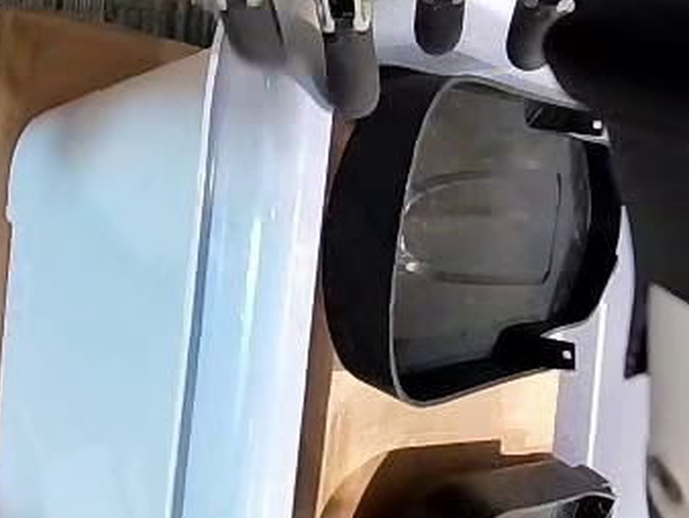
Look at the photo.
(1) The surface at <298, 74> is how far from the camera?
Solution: Around 0.15 m.
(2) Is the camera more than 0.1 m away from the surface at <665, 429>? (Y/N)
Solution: N
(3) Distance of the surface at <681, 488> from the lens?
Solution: Around 0.07 m.
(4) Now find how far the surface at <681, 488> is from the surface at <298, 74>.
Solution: I get 0.11 m.
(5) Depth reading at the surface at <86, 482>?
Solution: It's about 0.28 m away.
